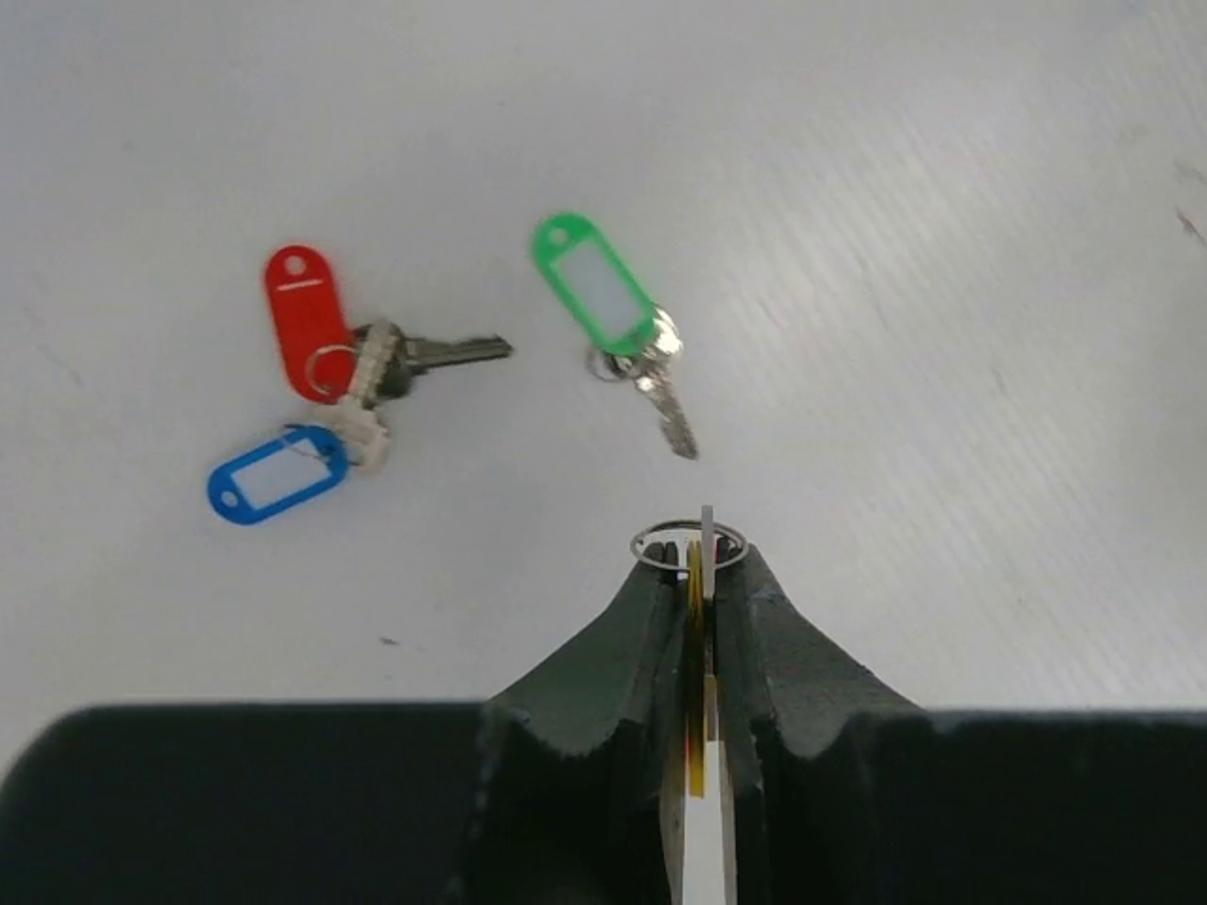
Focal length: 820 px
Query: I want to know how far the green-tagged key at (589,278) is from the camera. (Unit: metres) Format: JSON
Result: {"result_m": 0.256}
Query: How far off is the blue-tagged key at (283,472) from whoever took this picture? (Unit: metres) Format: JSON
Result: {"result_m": 0.262}
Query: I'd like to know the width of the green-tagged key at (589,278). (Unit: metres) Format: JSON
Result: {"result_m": 0.022}
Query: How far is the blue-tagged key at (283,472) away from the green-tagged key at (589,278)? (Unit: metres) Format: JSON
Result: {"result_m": 0.117}
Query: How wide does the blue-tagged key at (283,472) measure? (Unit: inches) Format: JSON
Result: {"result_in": 0.9}
